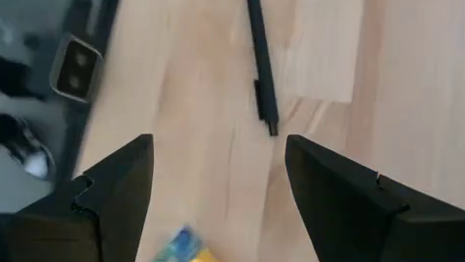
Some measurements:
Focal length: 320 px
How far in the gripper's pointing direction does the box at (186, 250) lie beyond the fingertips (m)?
0.069

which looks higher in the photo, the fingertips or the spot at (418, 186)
the fingertips

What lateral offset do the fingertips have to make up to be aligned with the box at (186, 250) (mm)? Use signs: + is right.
-14

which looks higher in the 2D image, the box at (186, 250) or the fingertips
the fingertips

